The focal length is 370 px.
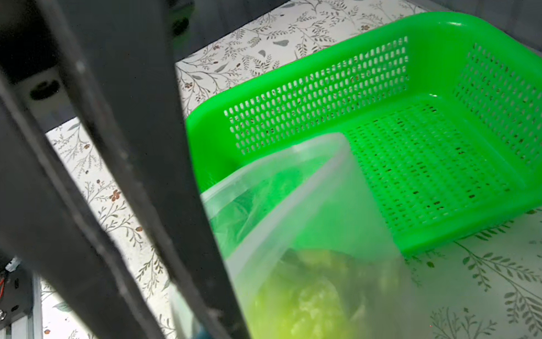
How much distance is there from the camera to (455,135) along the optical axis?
0.475m

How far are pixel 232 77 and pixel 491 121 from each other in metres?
0.389

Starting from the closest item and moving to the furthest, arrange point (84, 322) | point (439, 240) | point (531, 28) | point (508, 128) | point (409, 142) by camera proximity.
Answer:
point (84, 322) → point (439, 240) → point (508, 128) → point (409, 142) → point (531, 28)

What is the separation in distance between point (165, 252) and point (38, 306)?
19.62 inches

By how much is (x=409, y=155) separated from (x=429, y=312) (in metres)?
0.179

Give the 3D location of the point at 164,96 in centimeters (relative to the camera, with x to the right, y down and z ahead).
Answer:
(-1.6, -1.0, 5.3)

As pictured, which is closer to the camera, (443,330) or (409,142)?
(443,330)

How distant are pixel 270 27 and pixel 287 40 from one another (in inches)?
2.39

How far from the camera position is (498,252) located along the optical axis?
0.384m

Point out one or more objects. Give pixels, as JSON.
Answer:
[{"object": "zipper strip", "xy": [287, 198]}]

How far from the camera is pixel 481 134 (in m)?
0.460

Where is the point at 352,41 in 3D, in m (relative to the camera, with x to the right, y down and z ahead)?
(0.098, -0.148, 0.477)

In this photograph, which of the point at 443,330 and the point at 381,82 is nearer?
the point at 443,330

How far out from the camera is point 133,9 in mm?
50

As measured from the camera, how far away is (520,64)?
1.313 ft

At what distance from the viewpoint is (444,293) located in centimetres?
36.9

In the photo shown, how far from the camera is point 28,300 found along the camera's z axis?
0.442 m

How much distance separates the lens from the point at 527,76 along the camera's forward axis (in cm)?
39.4
